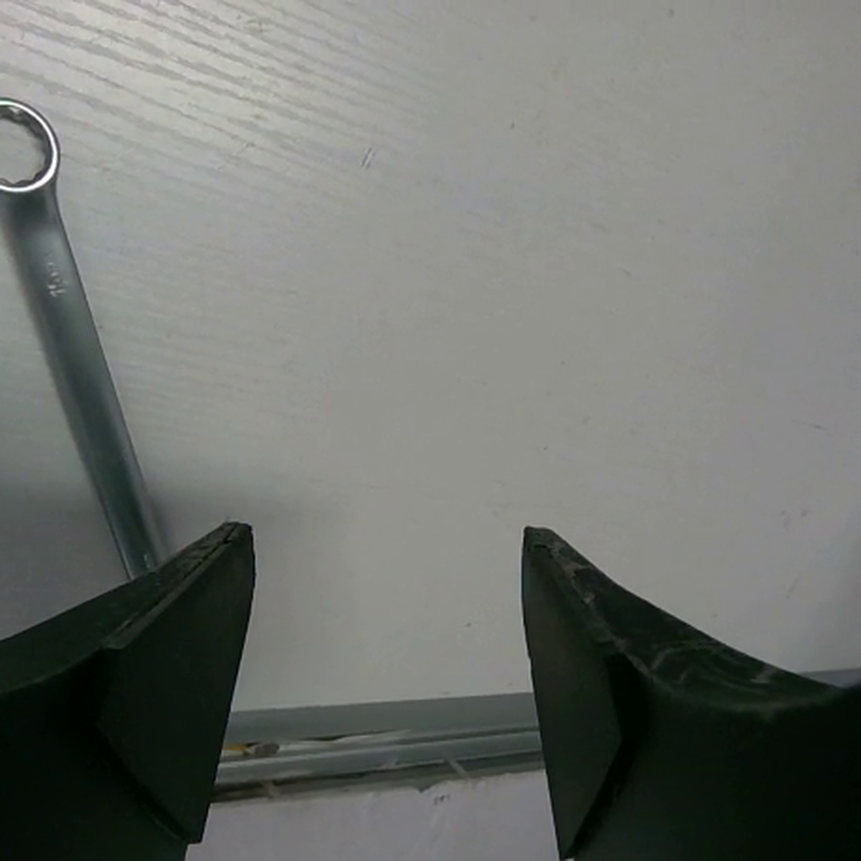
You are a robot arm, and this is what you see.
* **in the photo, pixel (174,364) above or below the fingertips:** above
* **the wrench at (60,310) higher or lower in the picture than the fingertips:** higher
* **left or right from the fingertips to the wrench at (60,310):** left
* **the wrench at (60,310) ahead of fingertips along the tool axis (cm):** 8.0
